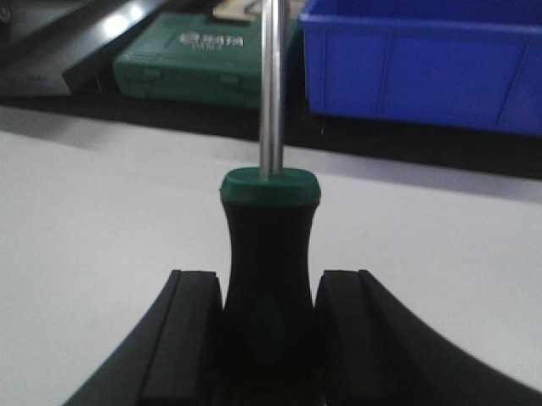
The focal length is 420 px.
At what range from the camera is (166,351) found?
79 mm

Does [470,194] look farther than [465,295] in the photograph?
Yes

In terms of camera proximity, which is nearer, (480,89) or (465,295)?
(465,295)

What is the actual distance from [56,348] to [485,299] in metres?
0.517

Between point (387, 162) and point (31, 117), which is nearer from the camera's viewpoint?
point (387, 162)

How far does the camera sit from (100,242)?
24.64 inches

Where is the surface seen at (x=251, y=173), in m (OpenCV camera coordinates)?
(-0.005, -0.007, 0.100)

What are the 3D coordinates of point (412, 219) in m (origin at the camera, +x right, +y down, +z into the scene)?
(0.209, 0.024, 0.627)

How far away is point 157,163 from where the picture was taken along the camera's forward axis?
2.498ft

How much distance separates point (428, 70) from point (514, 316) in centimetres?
37.6

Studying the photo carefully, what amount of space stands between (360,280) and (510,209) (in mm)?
623

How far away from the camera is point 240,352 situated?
0.265ft

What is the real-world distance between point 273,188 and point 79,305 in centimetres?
53.2

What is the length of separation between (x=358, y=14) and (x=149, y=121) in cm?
51.5

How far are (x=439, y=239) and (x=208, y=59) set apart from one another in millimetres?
525

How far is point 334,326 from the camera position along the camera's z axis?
114 millimetres

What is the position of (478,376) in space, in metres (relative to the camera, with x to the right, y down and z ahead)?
(0.033, 0.028, 0.069)

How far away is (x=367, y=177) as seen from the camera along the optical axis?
701 millimetres

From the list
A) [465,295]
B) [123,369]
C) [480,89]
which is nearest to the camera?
[123,369]

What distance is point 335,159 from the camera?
0.740 m

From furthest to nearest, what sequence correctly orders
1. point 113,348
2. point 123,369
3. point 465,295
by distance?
point 465,295
point 113,348
point 123,369

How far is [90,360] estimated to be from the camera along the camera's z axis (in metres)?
0.491

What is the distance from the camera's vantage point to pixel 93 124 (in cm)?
86.7
